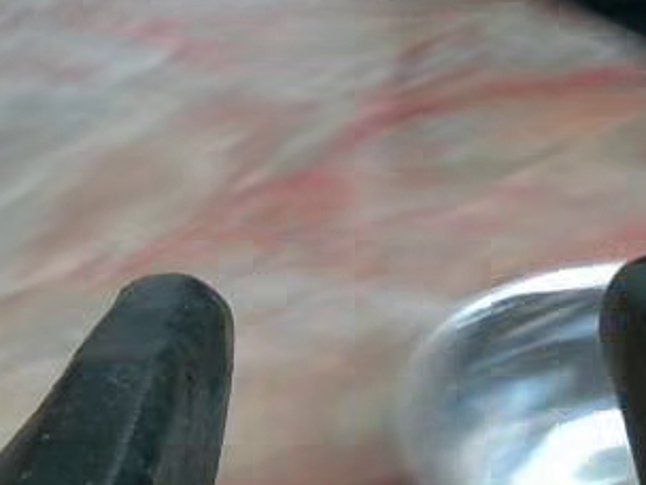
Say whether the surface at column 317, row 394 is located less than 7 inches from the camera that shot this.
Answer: no
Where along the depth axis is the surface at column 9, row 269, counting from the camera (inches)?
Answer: 14.4
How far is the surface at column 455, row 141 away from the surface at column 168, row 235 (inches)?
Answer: 7.6
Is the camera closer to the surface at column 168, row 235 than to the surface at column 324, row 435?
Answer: no
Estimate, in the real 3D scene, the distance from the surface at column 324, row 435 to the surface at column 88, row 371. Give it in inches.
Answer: 7.9
